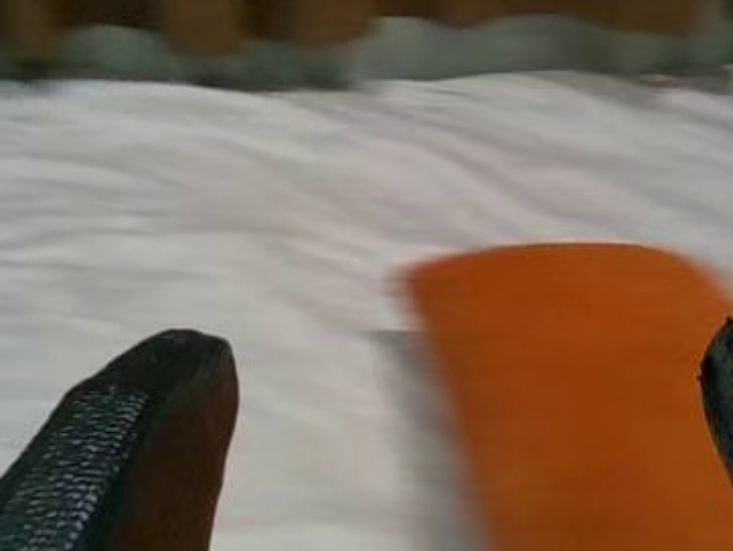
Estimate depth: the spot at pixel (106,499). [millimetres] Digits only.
66

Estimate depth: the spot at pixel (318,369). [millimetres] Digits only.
555

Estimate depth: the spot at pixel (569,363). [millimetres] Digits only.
417

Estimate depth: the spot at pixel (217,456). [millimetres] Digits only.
98

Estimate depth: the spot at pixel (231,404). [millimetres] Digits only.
105

